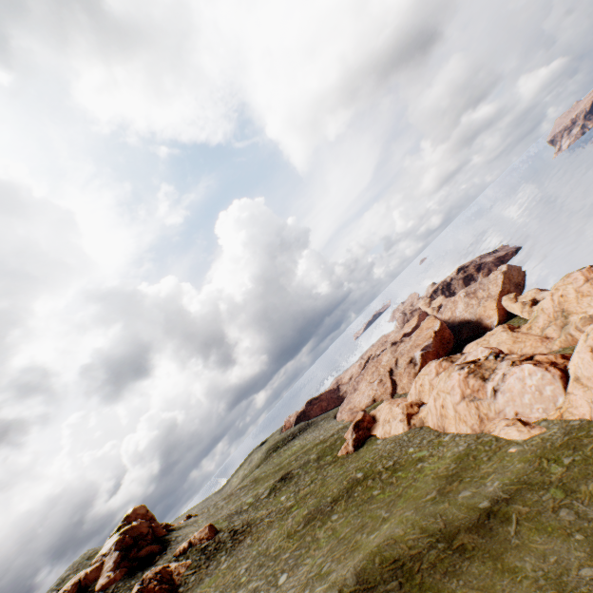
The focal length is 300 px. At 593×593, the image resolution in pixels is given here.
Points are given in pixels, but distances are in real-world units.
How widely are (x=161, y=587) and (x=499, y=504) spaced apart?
37146 millimetres

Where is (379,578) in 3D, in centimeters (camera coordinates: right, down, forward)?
(467, 1577, 1698)

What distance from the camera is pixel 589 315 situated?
3833 cm

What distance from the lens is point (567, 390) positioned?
2643 centimetres

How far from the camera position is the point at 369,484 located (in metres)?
34.5

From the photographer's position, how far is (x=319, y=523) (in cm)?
3246

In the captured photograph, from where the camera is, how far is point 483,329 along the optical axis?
76947mm

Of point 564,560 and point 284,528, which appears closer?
point 564,560

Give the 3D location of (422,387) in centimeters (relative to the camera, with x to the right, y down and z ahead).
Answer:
(2176, 1569, 5217)

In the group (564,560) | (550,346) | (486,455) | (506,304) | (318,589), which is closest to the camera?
(564,560)

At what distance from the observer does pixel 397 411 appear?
1932 inches

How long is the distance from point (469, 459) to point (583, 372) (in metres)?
12.0

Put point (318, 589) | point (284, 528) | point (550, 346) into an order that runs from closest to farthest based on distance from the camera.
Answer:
point (318, 589)
point (284, 528)
point (550, 346)

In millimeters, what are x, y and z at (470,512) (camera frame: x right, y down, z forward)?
(11163, 13832, 19330)

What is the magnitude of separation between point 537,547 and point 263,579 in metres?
23.5

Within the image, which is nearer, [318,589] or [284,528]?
[318,589]

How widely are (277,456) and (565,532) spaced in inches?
2831

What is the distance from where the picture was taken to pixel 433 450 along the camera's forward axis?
33.9 m

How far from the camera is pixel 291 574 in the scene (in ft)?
84.9

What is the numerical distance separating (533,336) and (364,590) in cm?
4569

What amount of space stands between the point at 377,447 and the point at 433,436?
10.7 meters

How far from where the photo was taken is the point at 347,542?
2503 centimetres

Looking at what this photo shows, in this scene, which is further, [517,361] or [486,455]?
[517,361]
